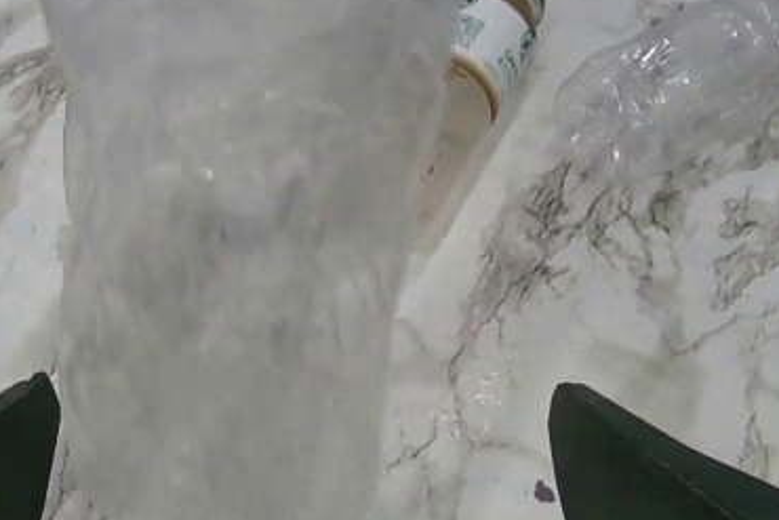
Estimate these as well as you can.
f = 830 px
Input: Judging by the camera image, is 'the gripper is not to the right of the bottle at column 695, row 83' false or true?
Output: true
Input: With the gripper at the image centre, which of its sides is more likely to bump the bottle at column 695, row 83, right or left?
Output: right
